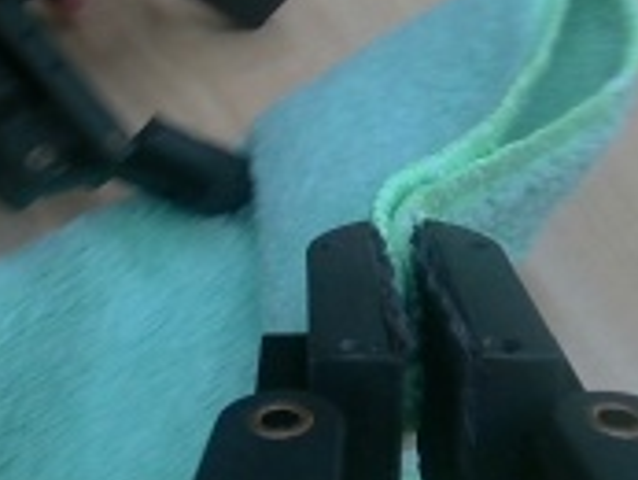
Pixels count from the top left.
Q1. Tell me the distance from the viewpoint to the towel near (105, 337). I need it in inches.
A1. about 8.6 in

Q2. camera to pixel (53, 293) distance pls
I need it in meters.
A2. about 0.220 m

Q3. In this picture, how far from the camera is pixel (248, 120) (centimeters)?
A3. about 26.2 cm

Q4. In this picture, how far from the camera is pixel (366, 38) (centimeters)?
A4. about 27.6 cm

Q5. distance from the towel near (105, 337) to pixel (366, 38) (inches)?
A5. about 5.3 in

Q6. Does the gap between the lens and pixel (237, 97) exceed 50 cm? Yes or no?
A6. no

